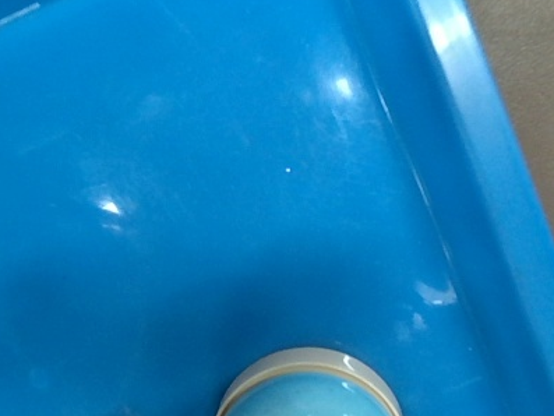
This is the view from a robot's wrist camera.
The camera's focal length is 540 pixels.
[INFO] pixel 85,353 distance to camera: 184 millimetres
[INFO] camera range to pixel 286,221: 174 millimetres
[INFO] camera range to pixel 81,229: 180 millimetres
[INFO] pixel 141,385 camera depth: 183 millimetres
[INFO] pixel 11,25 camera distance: 177 millimetres
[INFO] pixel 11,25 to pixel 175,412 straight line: 135 millimetres
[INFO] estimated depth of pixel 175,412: 183 millimetres
